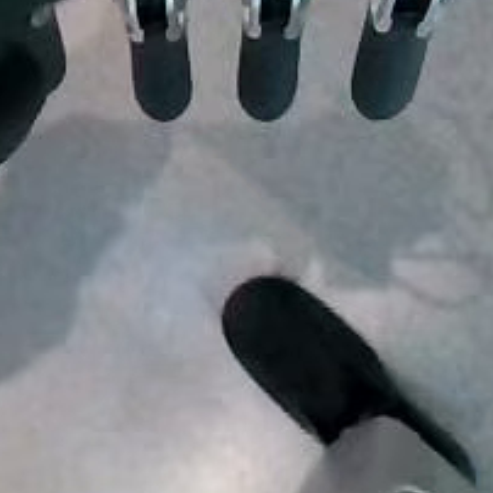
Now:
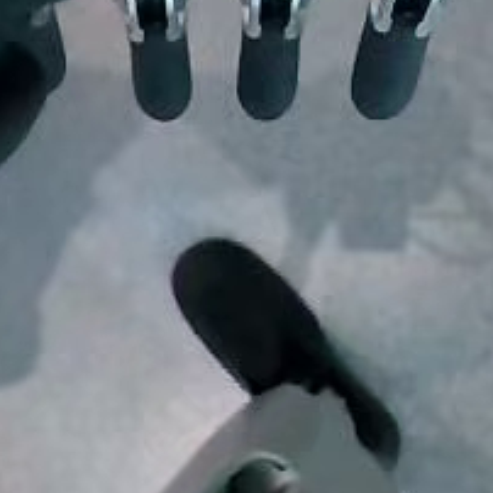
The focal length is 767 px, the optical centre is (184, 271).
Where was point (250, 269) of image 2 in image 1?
[302, 306]
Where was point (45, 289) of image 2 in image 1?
[89, 336]
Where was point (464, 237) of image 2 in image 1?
out of view
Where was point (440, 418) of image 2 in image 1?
out of view
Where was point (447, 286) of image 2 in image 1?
out of view
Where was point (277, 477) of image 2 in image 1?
out of view
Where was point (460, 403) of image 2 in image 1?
out of view
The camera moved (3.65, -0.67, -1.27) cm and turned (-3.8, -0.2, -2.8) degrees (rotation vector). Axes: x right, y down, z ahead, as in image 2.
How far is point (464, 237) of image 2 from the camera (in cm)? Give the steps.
In image 1: out of view, so can't triangulate
Depth ~ 51.5 cm
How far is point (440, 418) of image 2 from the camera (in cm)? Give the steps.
In image 1: out of view, so can't triangulate
Depth ~ 52.3 cm
